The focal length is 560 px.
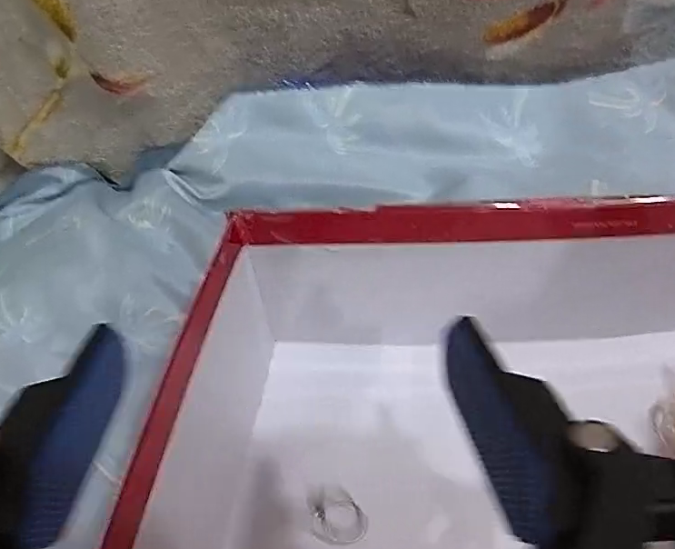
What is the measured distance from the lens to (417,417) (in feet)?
0.838

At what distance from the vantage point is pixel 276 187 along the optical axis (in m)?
0.324

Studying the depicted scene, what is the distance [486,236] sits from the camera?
0.227 meters

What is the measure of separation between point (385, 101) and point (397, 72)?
2.5cm

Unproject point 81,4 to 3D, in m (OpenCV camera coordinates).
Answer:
(-0.151, -0.156, 0.277)

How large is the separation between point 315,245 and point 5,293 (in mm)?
210

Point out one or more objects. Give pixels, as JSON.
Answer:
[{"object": "silver ring", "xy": [338, 514]}]

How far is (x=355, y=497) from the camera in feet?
0.757

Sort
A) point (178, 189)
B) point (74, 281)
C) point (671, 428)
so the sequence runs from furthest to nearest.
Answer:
point (178, 189)
point (74, 281)
point (671, 428)

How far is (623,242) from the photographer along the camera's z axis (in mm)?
216

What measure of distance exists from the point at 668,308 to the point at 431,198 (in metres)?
0.142

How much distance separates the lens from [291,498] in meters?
0.233

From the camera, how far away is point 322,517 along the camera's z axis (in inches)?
8.90

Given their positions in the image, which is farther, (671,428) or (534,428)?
(671,428)

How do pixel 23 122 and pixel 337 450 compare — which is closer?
pixel 337 450

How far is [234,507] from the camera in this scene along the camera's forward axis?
232 mm

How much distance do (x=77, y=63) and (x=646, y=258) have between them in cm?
34.3

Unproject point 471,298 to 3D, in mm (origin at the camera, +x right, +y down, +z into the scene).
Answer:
(61, 12, 249)
